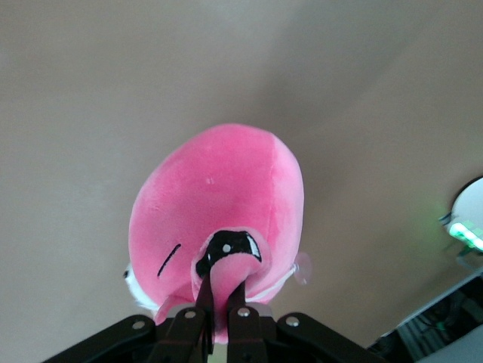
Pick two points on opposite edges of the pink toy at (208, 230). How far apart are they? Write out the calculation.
True size ≈ 11.5 cm
Opposite edges: (131, 221), (299, 242)
Size in pixels = sqrt((299 - 131)^2 + (242 - 221)^2) = 169 px
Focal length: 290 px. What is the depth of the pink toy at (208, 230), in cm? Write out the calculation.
Depth = focal length * true size / size in pixels = 290 * 11.5 / 169 = 19.7 cm
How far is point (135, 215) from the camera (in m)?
0.204
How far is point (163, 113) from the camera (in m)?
0.529
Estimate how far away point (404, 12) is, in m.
0.462
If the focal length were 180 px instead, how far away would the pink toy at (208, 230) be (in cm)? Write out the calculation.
Depth = focal length * true size / size in pixels = 180 * 11.5 / 169 = 12.2 cm
